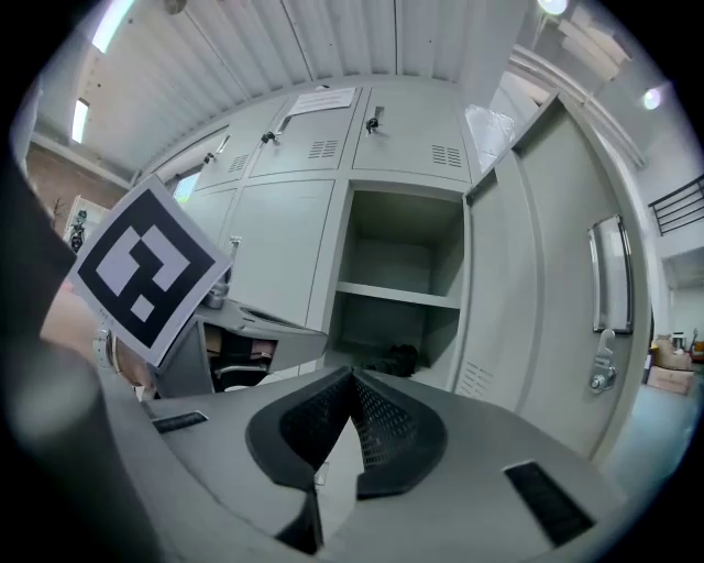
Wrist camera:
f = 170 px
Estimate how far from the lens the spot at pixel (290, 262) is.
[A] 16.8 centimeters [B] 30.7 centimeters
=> [B] 30.7 centimeters
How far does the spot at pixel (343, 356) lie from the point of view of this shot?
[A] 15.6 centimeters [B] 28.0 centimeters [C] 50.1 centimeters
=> [C] 50.1 centimeters
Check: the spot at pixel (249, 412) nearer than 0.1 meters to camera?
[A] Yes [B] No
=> [A] Yes
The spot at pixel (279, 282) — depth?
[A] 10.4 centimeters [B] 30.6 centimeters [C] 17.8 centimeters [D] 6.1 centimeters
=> [B] 30.6 centimeters
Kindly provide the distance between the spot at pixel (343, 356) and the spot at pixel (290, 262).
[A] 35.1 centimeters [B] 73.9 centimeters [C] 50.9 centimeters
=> [A] 35.1 centimeters
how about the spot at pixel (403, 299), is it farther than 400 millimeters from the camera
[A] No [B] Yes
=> [A] No
